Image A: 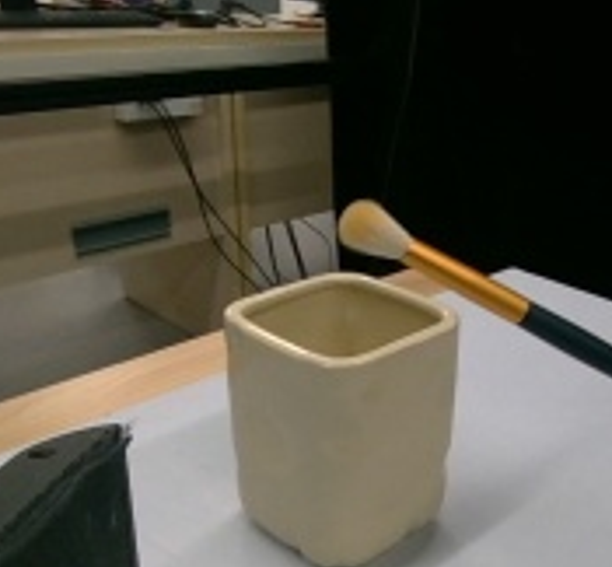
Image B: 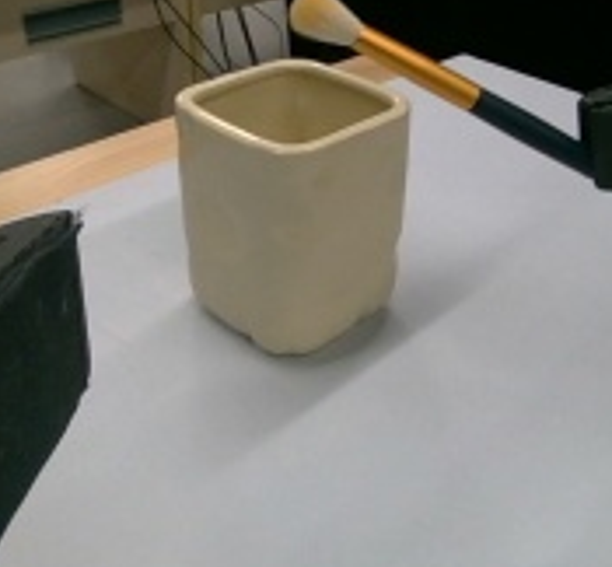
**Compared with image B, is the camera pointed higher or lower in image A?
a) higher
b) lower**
a

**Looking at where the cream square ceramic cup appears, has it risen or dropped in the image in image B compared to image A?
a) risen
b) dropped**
a

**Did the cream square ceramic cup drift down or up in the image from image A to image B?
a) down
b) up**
b

